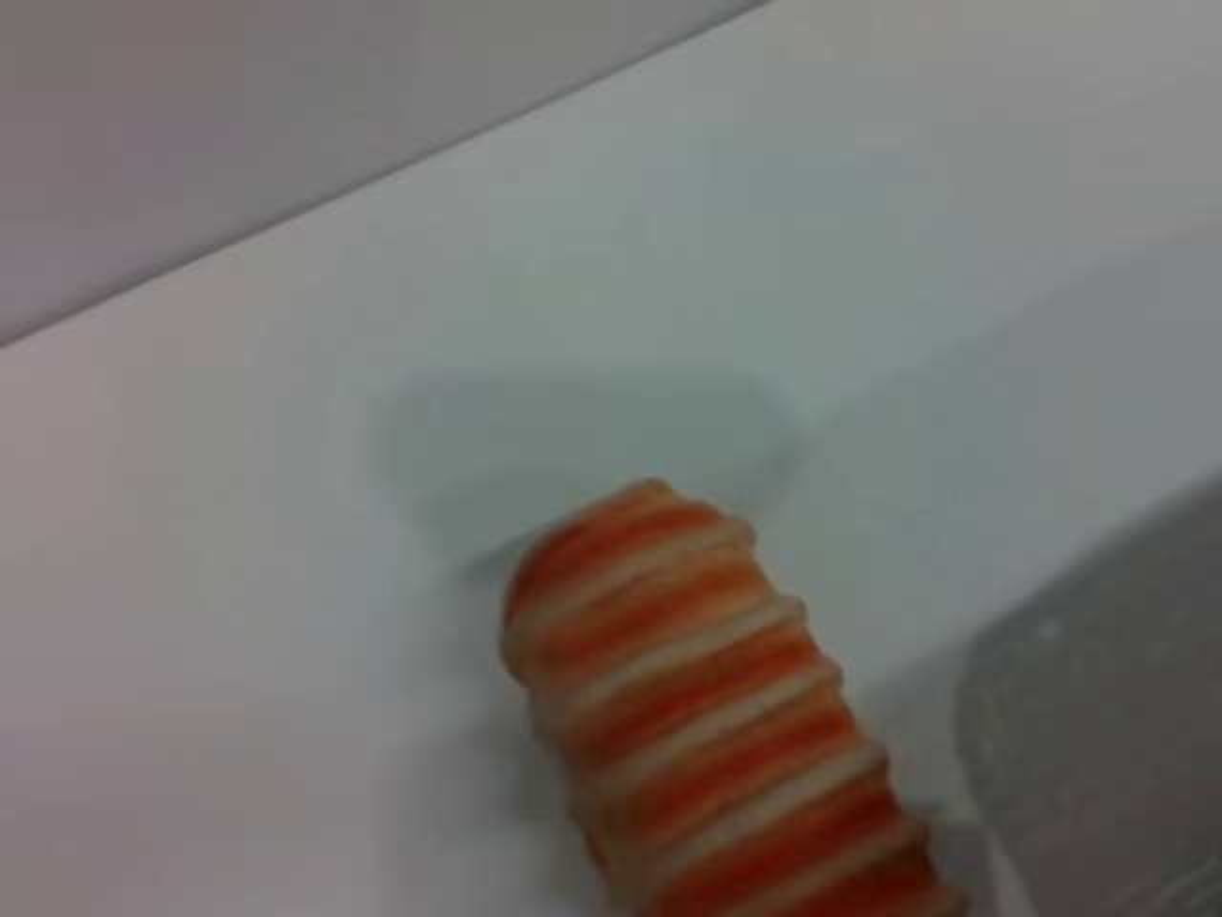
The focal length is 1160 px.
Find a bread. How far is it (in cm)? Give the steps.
Position in the image: (732, 788)
Endpoints: (577, 817), (838, 677)
Span in pixels = √((838 - 577)² + (817 - 677)²) = 296 px
Physical span ≈ 6.1 cm
Depth = focal length · physical span / span in pixels = 1160 · 6.1 / 296 = 23.9 cm
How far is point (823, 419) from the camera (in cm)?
29.8
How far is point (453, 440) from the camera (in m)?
0.303
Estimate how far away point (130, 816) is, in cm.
27.3
